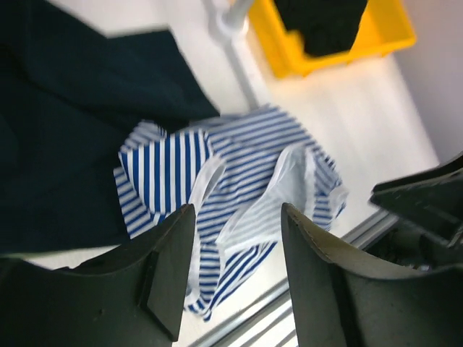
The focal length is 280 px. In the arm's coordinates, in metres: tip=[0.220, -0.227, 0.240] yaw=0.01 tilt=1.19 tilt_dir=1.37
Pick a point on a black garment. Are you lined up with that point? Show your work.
Black garment: at (77, 87)
Going straight down, the gripper lands at: (155, 233)
Gap right in the picture ≈ -0.101 m
Gap up in the picture ≈ 0.146 m
Picture right, in the arm's axes = (cos(yaw), sin(yaw)) = (cos(0.01), sin(0.01)) = (1.000, 0.010)
Picture up, in the arm's axes = (-sin(yaw), cos(yaw)) = (-0.010, 1.000)
Move = gap right × picture right + gap up × picture up = -0.101 × (1.000, 0.010) + 0.146 × (-0.010, 1.000) = (-0.102, 0.145) m
Target = tip + move = (0.220, -0.227) + (-0.102, 0.145) = (0.118, -0.082) m
Length of the move = √((-0.102)² + 0.145²) = 0.177 m
Lined up (within 0.02 m)? 0.177 ≥ 0.02, so no
